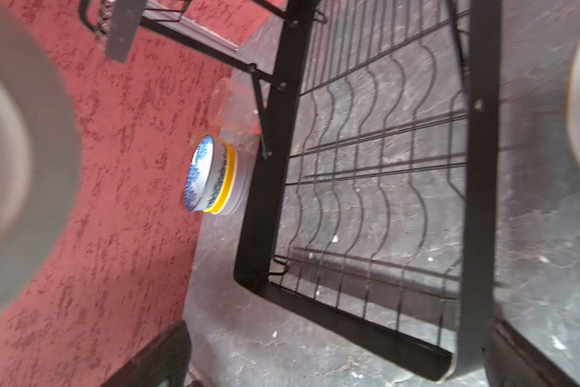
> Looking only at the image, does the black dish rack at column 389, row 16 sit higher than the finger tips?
yes
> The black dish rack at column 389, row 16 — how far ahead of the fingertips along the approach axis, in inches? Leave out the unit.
12
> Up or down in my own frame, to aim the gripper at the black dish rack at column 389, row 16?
up
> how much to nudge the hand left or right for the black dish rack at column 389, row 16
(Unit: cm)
7 to the right
